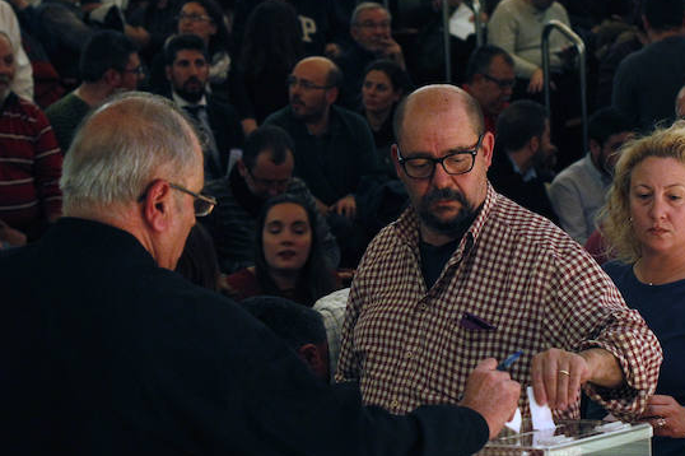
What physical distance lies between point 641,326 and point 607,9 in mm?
15537

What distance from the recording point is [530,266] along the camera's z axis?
5406mm

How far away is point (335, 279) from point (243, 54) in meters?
5.04

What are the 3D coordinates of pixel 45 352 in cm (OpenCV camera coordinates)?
(-40, 17, 383)

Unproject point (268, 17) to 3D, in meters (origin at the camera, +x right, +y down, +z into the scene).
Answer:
(-0.39, -1.10, 14.80)

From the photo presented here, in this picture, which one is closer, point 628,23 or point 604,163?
point 604,163

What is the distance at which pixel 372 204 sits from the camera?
12.8m

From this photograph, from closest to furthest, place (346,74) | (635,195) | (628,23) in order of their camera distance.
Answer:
(635,195) → (346,74) → (628,23)

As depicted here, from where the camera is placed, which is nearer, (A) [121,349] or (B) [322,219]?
(A) [121,349]

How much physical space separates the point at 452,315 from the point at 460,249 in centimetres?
13

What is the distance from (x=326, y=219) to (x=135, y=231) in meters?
8.44

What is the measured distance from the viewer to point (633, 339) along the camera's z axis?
5023 mm

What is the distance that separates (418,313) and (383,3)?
13260 mm

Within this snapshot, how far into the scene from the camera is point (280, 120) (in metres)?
13.4

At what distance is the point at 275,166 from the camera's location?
38.5ft

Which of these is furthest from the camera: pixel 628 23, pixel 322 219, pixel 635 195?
pixel 628 23

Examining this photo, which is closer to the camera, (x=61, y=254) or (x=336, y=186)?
(x=61, y=254)

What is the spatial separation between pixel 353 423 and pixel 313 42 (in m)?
12.4

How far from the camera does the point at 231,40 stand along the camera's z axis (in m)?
16.1

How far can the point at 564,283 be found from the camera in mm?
5337

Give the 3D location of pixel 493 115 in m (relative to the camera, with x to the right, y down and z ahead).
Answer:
(0.79, -0.59, 14.74)

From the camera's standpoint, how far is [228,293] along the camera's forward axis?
9.79 meters

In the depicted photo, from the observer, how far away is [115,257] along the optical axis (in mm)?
3905
